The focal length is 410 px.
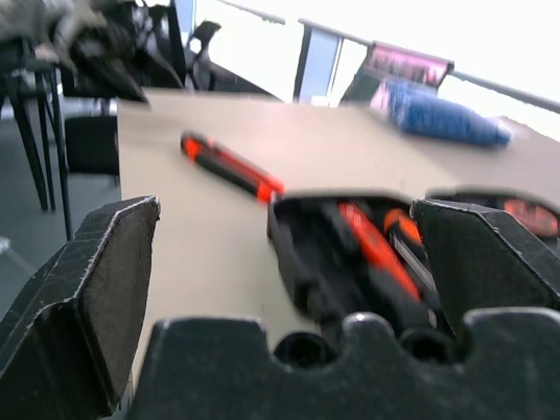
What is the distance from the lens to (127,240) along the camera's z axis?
3.07 inches

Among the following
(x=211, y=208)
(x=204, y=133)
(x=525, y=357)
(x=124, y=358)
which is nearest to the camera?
(x=525, y=357)

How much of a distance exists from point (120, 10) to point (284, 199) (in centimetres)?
28.4

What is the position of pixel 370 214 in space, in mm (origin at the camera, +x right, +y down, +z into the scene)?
(75, 3, 348)

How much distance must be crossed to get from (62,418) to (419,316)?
0.197 m

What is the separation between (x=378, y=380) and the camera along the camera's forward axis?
47mm

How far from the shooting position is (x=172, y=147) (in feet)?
1.590

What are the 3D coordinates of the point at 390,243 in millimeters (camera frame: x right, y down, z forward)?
(82, 25, 313)

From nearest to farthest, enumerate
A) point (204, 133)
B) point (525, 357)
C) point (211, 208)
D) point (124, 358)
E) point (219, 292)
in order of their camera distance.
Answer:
1. point (525, 357)
2. point (124, 358)
3. point (219, 292)
4. point (211, 208)
5. point (204, 133)

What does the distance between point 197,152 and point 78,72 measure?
0.168 m

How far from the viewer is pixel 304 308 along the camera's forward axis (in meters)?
0.272

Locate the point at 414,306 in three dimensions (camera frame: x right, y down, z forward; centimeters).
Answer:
(7.5, 5.4, 23.6)

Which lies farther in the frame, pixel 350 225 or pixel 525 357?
pixel 350 225

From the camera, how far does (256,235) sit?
0.355 meters

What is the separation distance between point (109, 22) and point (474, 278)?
1.537ft

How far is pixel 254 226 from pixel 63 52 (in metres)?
0.296

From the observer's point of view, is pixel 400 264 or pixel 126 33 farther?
pixel 126 33

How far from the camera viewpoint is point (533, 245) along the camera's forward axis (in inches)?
2.76

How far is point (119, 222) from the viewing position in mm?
75

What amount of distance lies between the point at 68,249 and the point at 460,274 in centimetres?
7.4

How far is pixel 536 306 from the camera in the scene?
6.4 cm

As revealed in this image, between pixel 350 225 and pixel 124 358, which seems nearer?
pixel 124 358

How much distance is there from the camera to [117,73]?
45.8 centimetres
